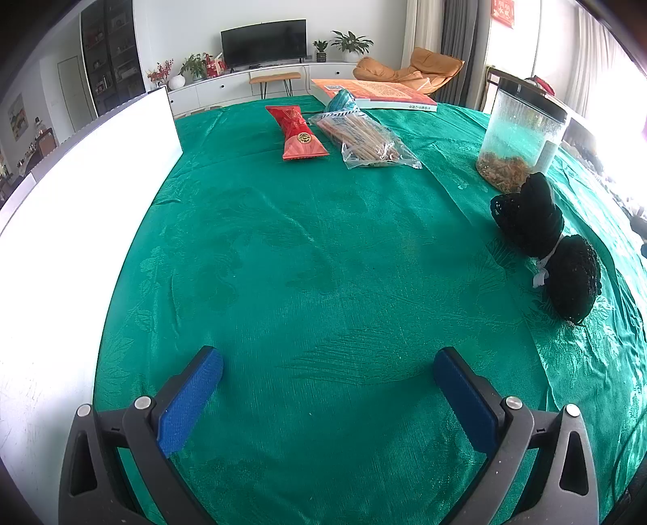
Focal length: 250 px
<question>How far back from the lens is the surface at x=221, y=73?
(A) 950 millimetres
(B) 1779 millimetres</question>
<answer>B</answer>
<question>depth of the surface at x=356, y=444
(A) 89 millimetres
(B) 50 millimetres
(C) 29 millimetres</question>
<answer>A</answer>
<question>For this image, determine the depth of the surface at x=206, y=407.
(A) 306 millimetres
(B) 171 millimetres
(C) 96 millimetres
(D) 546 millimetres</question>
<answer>C</answer>
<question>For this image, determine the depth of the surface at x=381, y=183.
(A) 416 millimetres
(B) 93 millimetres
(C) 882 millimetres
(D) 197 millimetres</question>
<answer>D</answer>
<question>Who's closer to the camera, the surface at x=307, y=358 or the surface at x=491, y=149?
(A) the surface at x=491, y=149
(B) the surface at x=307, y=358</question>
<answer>B</answer>
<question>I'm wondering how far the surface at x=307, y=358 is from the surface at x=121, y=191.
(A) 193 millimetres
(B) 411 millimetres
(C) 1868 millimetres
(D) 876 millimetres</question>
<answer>A</answer>
